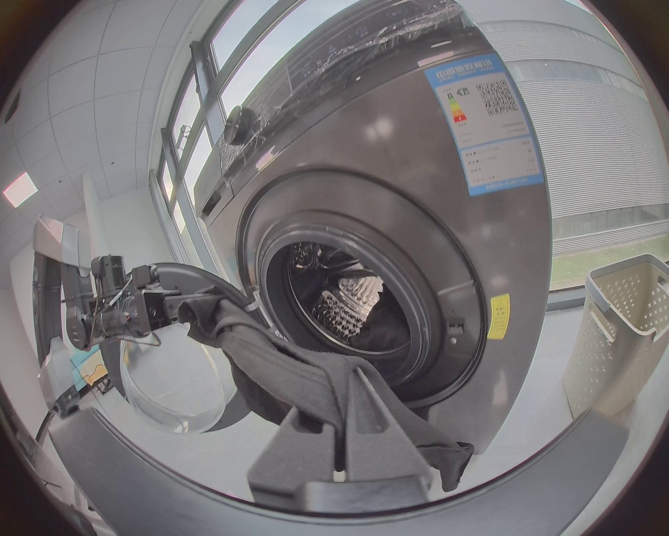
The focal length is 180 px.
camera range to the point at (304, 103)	14.2 centimetres
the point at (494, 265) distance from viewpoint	12.5 centimetres
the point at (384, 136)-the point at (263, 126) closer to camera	the point at (384, 136)
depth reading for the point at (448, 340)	18.4 centimetres
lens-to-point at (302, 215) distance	22.3 centimetres
